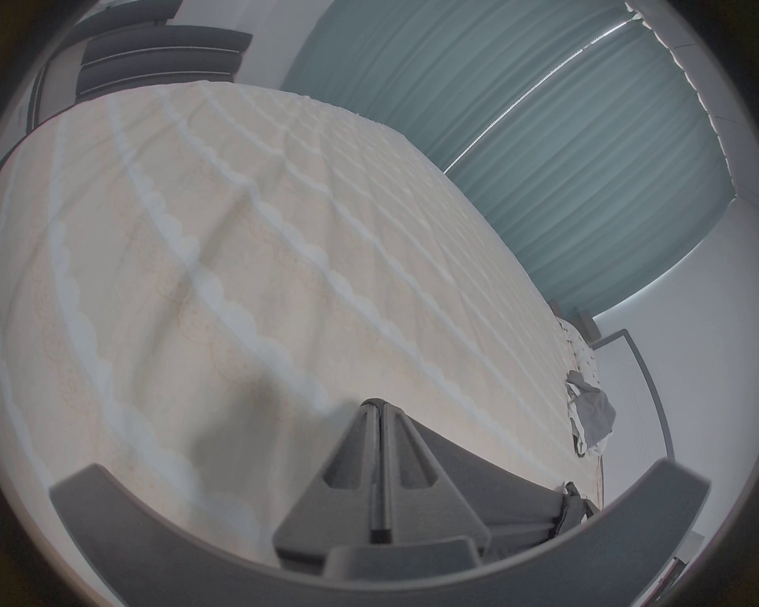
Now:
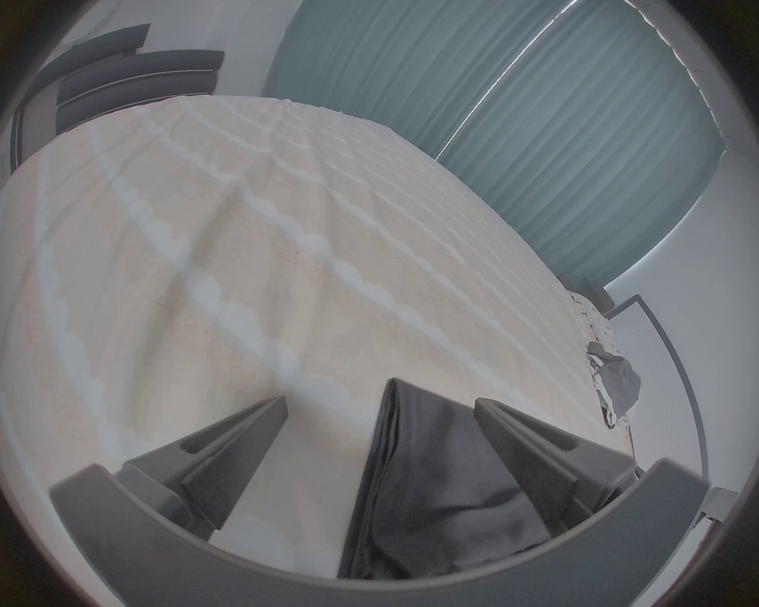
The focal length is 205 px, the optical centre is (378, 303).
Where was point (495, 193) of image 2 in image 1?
[499, 212]
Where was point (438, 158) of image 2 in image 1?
[447, 171]
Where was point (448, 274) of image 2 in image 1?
[435, 292]
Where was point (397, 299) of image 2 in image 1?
[381, 314]
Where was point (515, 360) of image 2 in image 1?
[488, 381]
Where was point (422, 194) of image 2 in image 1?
[423, 209]
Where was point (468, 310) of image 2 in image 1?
[448, 329]
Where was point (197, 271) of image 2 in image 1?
[204, 270]
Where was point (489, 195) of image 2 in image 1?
[493, 213]
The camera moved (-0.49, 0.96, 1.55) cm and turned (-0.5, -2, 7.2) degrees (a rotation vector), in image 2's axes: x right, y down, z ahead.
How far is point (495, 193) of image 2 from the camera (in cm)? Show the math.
Same point in image 1: (499, 212)
Lens distortion: too large to triangulate
Depth by eye ≈ 120.9 cm
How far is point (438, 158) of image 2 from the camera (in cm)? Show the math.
Same point in image 1: (447, 171)
Lens distortion: too large to triangulate
Depth by eye ≈ 121.2 cm
